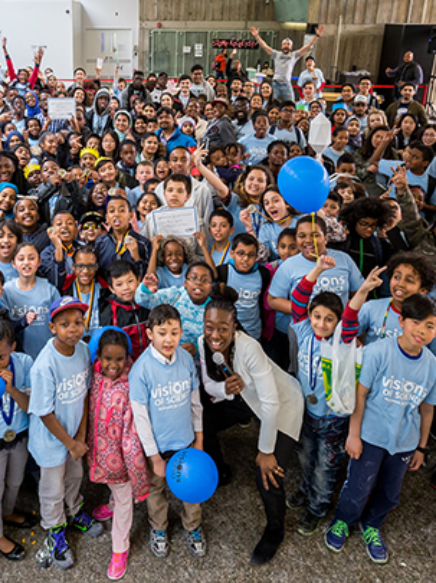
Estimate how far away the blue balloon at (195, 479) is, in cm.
262.9
